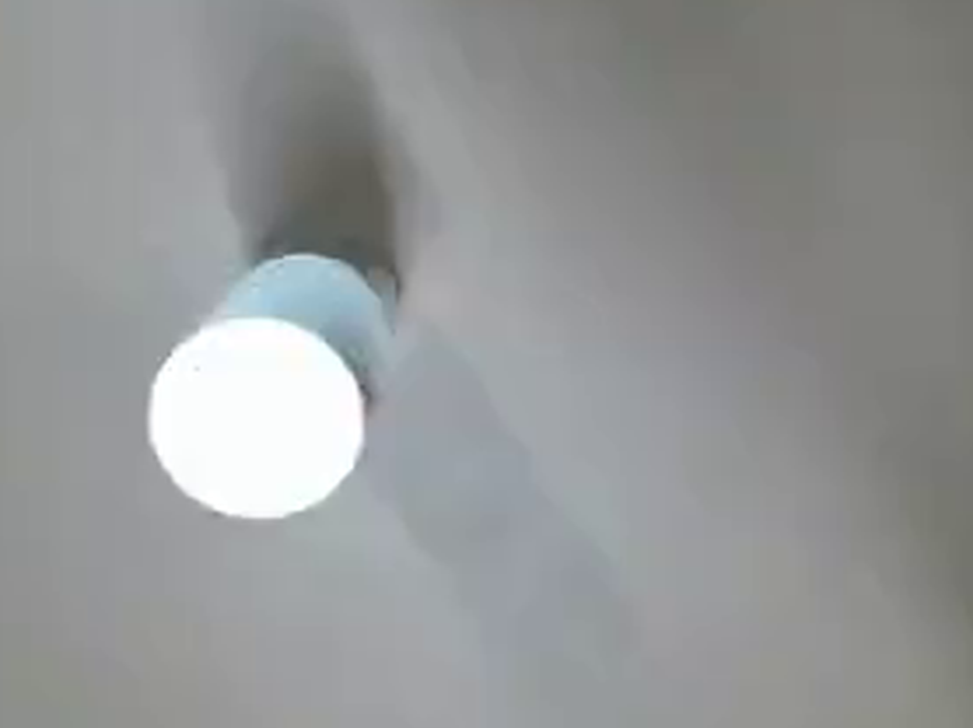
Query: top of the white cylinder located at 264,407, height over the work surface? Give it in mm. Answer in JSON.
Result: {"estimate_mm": 176}
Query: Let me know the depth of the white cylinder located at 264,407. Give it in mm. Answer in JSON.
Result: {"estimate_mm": 382}
